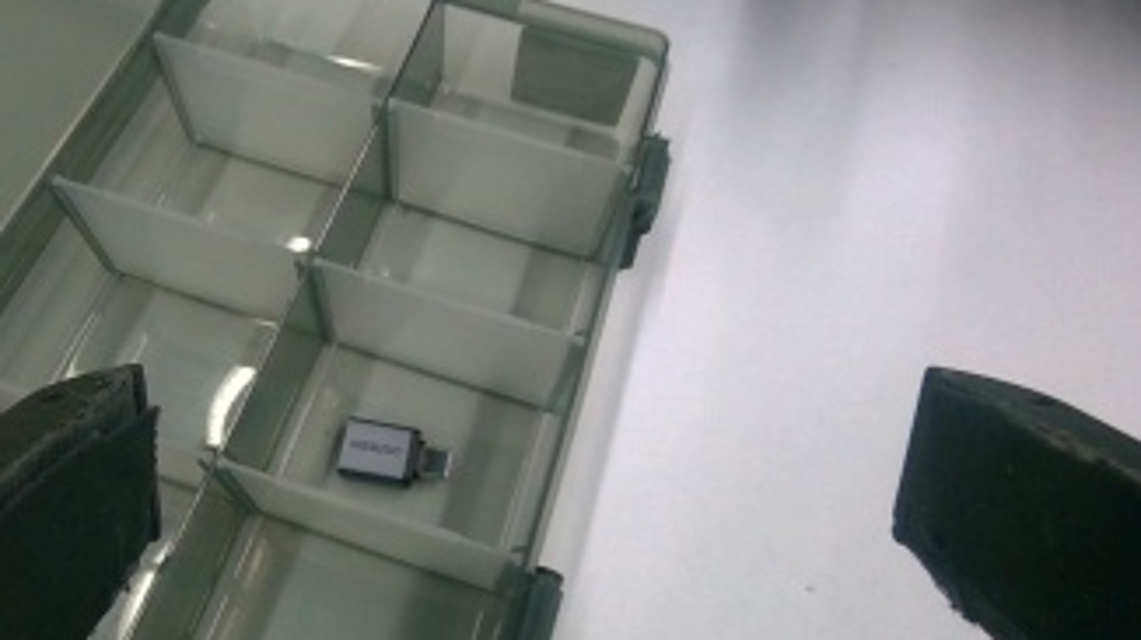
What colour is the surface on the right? The surface on the right is white.
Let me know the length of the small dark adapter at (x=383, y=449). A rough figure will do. About 3 cm.
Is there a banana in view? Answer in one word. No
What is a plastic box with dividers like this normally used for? It is normally used for storing and sorting small items.
